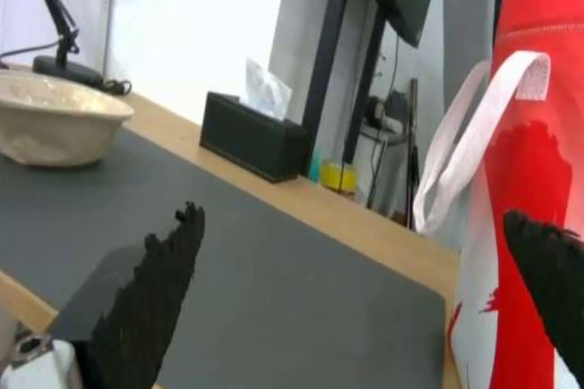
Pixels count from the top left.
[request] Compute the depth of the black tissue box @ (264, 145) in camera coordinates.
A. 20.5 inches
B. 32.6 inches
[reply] B.
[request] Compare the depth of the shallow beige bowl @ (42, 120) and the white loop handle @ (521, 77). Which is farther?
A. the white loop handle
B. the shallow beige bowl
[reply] B.
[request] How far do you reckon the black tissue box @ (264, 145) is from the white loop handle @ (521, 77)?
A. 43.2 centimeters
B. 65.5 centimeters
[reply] B.
